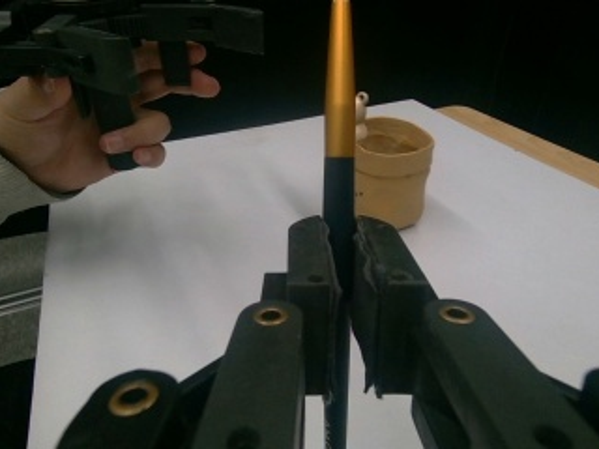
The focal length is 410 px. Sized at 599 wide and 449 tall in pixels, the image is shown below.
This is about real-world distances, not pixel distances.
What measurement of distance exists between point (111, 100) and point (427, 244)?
10.23 inches

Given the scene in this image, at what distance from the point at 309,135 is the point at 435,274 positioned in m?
0.28

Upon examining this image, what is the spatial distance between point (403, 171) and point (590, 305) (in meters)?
0.16

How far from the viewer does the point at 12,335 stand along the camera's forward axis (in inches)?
45.51

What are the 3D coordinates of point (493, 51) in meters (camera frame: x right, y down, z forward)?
(0.673, -0.601, 1.398)

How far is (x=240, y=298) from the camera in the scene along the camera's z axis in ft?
0.94

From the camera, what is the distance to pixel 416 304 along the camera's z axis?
2.87 inches

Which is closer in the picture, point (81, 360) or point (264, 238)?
point (81, 360)

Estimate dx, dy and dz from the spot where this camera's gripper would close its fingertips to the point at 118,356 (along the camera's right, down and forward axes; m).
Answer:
(-0.119, 0.073, 0.133)

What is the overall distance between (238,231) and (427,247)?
159mm

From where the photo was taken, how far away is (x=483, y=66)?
142.2 centimetres

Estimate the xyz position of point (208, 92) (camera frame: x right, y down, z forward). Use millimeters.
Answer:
(-67, -98, 302)

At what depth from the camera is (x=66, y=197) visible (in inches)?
12.00

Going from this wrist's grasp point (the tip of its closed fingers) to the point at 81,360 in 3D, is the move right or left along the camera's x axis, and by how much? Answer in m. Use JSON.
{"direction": "left", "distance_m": 0.140}

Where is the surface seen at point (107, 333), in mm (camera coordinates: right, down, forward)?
(-122, 70, 260)

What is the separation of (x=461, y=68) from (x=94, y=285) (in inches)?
55.84

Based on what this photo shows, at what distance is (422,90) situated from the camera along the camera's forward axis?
1333mm

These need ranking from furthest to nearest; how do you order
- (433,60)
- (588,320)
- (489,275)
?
(433,60), (489,275), (588,320)

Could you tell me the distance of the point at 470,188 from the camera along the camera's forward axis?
40.9cm

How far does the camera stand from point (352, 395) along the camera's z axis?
224 mm

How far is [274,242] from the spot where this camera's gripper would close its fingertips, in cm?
22.9

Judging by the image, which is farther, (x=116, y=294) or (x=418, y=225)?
(x=418, y=225)

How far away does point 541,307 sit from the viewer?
27.6 centimetres

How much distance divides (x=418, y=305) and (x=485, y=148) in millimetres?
472

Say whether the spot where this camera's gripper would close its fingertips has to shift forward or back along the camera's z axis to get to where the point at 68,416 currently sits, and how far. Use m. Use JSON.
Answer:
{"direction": "forward", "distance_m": 0.102}

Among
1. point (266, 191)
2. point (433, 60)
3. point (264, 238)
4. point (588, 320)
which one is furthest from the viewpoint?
point (433, 60)

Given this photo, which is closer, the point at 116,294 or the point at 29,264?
the point at 116,294
